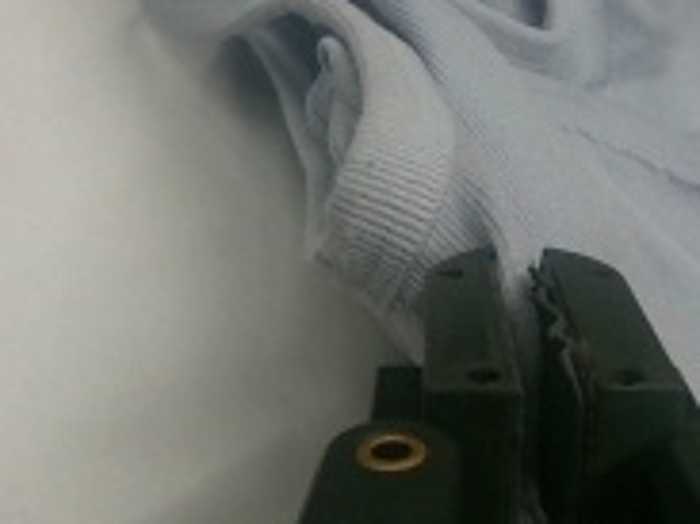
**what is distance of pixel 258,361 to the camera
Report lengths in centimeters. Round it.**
19 centimeters.

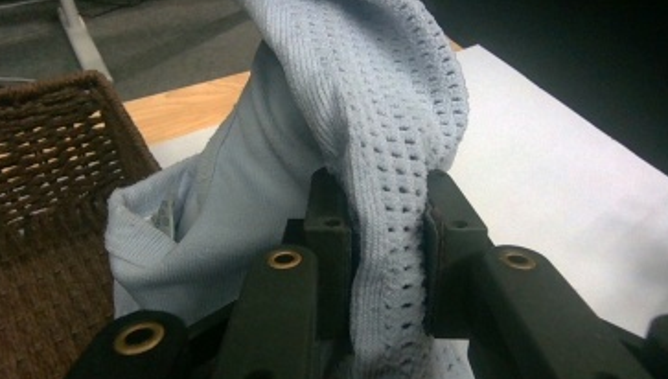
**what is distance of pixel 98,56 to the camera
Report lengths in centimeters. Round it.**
139 centimeters.

